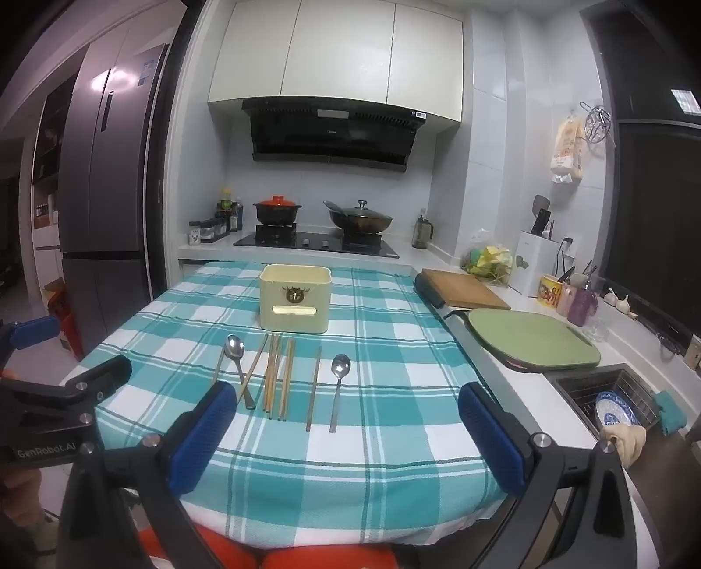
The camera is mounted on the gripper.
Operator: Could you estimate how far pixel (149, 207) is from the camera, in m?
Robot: 0.86
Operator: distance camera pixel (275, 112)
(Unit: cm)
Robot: 108
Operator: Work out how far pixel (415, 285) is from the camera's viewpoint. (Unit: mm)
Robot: 1036
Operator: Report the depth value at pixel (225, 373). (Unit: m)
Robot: 0.45
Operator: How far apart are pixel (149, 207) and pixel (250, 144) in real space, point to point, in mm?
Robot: 788
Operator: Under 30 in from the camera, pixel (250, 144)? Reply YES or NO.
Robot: NO
